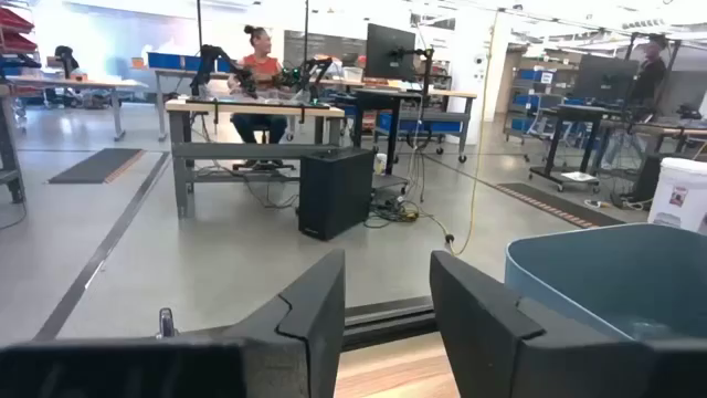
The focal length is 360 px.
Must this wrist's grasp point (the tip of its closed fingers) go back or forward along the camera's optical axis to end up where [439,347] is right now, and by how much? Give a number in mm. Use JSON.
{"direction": "forward", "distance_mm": 238}

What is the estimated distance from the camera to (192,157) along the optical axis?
2504mm

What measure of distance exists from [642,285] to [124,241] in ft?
8.751

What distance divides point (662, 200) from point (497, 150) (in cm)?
265.6

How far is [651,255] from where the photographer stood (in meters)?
0.400

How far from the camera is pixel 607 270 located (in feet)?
1.298

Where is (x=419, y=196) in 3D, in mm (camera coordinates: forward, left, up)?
(3622, -632, 62)

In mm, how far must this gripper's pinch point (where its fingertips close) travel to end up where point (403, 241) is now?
2553

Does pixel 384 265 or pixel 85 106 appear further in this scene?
pixel 85 106

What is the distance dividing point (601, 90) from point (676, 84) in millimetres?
1372

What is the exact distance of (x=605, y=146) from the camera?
179.67 inches

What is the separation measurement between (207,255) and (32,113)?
437.4cm

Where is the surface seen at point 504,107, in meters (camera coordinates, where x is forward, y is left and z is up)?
(5.970, -2.473, 1.584)

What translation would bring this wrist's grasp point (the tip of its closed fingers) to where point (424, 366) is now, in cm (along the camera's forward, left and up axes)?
(21.5, -5.2, -13.0)

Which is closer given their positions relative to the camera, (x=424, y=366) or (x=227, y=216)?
(x=424, y=366)

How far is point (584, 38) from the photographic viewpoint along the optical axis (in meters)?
5.178

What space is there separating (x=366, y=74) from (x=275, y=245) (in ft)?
5.287

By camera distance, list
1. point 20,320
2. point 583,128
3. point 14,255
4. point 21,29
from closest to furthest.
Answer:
point 20,320, point 14,255, point 21,29, point 583,128

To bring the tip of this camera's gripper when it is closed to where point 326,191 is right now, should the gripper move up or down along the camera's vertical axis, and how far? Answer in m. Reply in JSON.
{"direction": "up", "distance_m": 0.088}

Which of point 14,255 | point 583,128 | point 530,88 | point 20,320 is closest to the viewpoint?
point 20,320

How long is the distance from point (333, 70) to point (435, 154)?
2.728 m

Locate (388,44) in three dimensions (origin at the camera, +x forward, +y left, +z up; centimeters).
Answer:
(304.0, -27.0, 134.3)

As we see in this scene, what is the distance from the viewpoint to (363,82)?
3219mm

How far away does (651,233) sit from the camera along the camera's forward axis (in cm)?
39.8

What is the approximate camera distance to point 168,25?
168.46 inches

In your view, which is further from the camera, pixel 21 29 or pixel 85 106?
pixel 85 106

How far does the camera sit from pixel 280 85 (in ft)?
9.703
